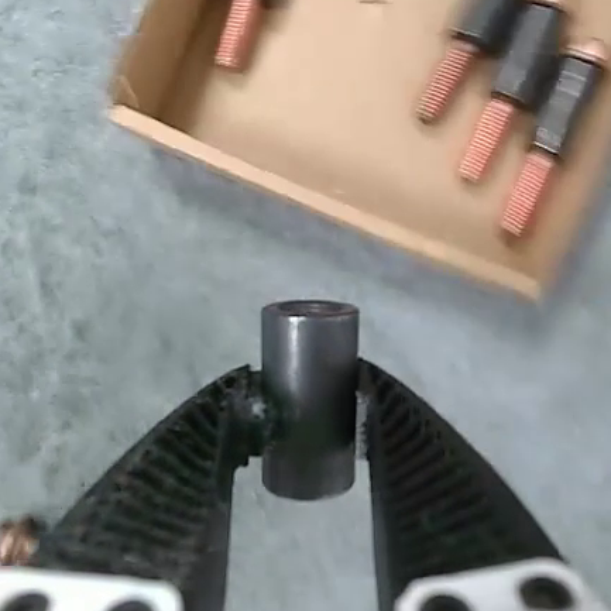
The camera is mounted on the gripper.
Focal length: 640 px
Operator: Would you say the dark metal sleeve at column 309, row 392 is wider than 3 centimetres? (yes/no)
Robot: no
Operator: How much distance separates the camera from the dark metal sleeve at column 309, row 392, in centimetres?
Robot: 12.3 centimetres
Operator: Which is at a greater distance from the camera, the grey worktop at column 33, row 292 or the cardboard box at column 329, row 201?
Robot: the grey worktop
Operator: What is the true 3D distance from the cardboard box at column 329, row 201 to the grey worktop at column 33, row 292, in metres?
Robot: 0.122 metres
